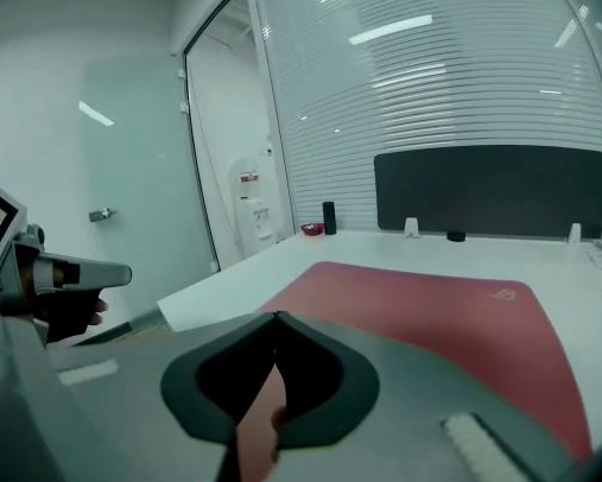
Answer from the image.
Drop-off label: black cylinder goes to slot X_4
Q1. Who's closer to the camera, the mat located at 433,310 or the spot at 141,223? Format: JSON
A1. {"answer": "mat located at 433,310"}

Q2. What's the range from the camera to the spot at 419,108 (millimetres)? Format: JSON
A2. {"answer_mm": 398}

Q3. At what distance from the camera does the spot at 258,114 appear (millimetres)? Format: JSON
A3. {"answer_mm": 2016}

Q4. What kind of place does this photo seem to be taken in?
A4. It looks like an office with glass walls and a white desk.

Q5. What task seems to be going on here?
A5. Moving a gripper over a desk

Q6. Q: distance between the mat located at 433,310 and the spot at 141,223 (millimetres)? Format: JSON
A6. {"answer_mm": 1552}

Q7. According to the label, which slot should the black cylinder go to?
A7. Slot X_4

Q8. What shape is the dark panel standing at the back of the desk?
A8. A wide rectangle with rounded top corners

